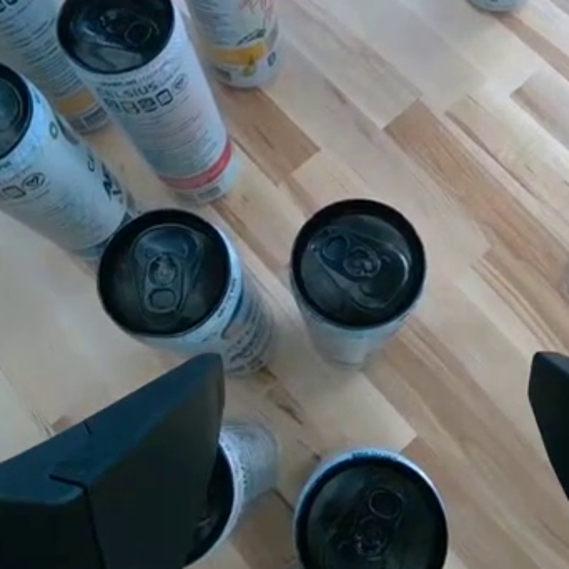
Is the white can at [2, 12] lost if only the left half of the frame is kept?

no

Making a two-panel strip of the soda can at [177, 290] and the white can at [2, 12] arranged as they are in the photo, which panel goes on the right, the soda can at [177, 290] or the white can at [2, 12]?

the soda can

Which of the image's two halves, right or left, should you print if you want the soda can at [177, 290] out of the print?

right

